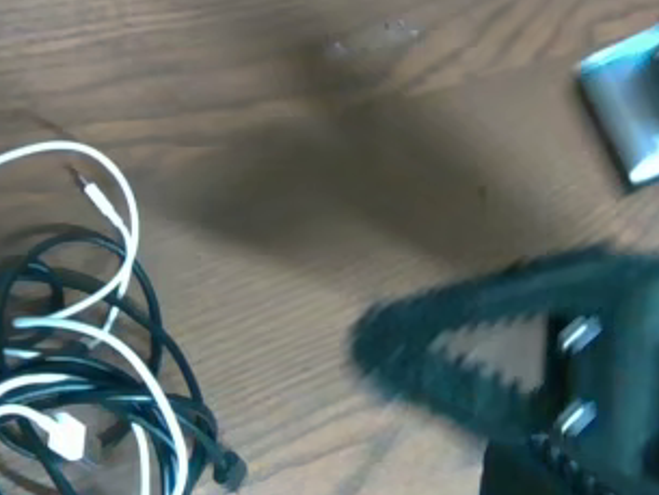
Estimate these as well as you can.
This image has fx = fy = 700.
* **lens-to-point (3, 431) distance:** 28.5 cm
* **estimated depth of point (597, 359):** 18.9 cm
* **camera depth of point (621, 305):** 18.6 cm
